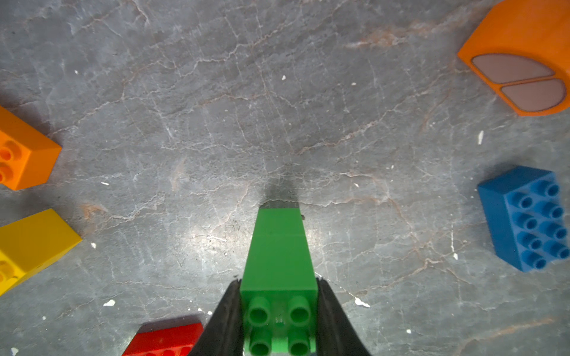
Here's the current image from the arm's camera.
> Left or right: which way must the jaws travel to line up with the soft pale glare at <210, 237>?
left
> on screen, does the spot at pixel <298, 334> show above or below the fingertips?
below
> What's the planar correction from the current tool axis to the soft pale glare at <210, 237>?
left 0.057 m / down 0.023 m
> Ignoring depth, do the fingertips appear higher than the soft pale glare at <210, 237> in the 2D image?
no
